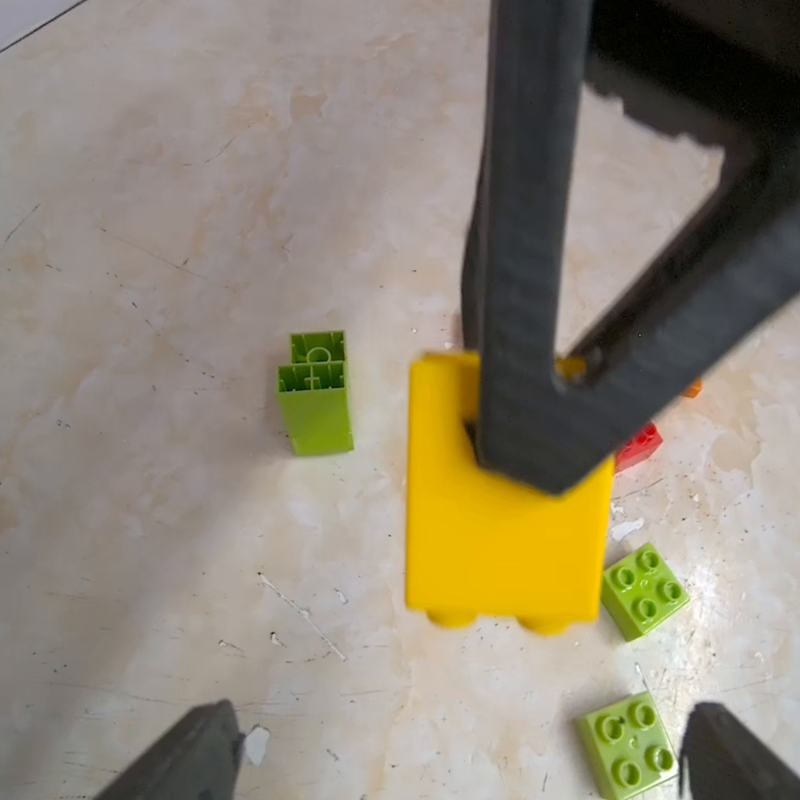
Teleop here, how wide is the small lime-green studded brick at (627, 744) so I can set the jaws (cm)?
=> about 3.5 centimetres
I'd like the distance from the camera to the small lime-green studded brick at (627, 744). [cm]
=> about 22.6 centimetres
